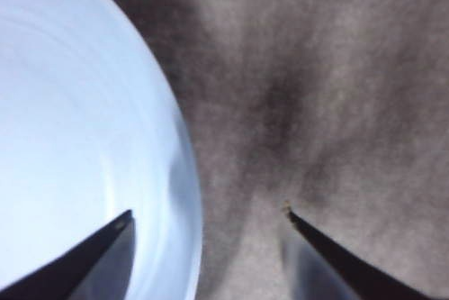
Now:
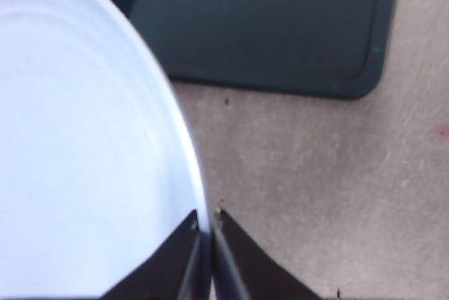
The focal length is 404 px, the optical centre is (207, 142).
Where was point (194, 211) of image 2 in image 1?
on the gripper
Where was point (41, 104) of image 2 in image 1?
out of view
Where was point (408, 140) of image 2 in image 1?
out of view
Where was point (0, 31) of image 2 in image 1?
out of view
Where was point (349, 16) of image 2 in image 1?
out of view
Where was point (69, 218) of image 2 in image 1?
out of view
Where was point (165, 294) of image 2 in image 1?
on the gripper
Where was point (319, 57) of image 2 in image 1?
out of view
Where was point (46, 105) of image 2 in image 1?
out of view
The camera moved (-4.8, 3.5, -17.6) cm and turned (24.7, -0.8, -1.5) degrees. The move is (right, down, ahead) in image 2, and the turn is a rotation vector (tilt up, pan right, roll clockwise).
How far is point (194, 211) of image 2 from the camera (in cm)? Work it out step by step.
Match in image 1: it moves with the camera, so can't triangulate
Depth by eye ≈ 12.7 cm
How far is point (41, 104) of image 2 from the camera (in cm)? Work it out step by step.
Match in image 1: out of view, so can't triangulate
Depth by eye ≈ 16.5 cm
